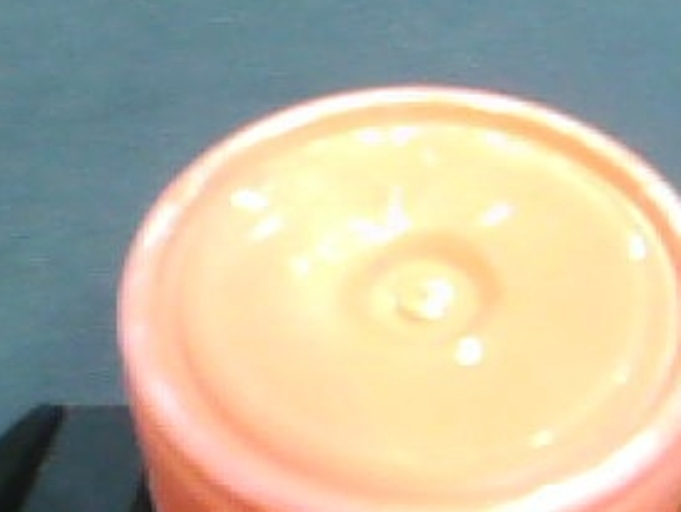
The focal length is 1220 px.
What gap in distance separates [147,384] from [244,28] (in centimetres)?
45.2

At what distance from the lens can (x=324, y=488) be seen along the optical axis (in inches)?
3.25

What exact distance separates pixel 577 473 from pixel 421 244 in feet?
0.074

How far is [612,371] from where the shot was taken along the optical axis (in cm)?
8.7

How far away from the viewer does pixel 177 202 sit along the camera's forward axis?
0.101 metres

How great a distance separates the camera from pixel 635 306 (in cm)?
9.1

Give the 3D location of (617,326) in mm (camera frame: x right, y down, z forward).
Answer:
(20, 5, 90)

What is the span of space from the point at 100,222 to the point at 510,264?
0.387 meters

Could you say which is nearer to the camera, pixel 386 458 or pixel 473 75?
pixel 386 458

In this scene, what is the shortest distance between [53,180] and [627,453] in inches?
16.47

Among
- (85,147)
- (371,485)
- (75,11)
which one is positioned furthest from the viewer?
(75,11)

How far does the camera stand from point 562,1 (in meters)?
0.542

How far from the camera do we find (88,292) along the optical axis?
451mm

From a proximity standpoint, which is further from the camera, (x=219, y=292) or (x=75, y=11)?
(x=75, y=11)

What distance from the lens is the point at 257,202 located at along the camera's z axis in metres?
0.100

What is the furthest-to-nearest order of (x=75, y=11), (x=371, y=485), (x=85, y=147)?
(x=75, y=11), (x=85, y=147), (x=371, y=485)

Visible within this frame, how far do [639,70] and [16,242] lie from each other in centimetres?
26.4

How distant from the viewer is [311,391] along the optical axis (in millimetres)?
87

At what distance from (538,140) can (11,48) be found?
449 mm

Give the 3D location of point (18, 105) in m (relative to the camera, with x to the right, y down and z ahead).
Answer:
(-0.129, -0.061, 0.500)

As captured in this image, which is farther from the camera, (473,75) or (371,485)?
(473,75)

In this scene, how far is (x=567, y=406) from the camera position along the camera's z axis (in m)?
0.085

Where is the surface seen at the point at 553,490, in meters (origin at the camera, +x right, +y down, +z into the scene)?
(0.014, 0.015, 0.082)
